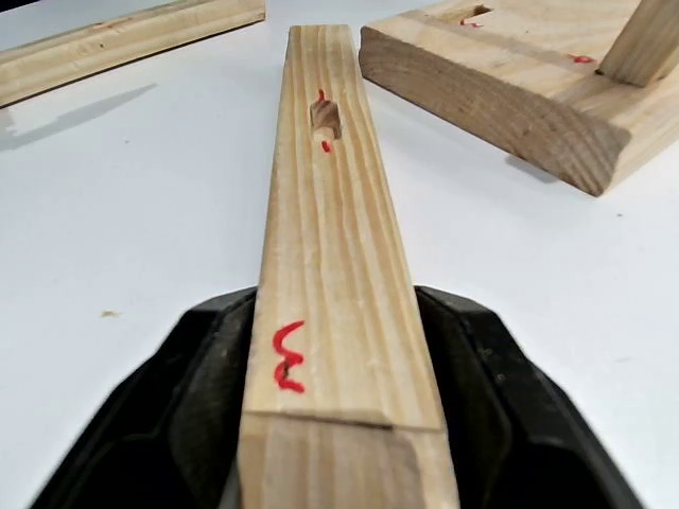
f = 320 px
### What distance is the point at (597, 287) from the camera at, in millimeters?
94 mm

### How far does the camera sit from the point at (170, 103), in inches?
7.0 in

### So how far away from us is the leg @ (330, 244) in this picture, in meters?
0.090 m

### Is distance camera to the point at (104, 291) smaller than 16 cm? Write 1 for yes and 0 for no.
1

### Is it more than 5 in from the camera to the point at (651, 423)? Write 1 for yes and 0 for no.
0

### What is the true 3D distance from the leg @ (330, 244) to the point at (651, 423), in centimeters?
8.6 cm

